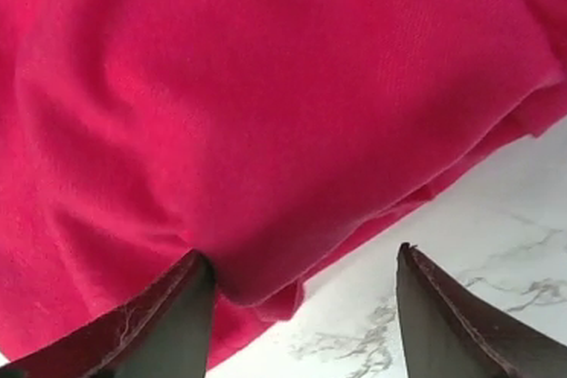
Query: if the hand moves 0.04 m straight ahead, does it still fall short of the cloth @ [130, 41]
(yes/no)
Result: No
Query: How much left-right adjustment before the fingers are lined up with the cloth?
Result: Left 0.037 m
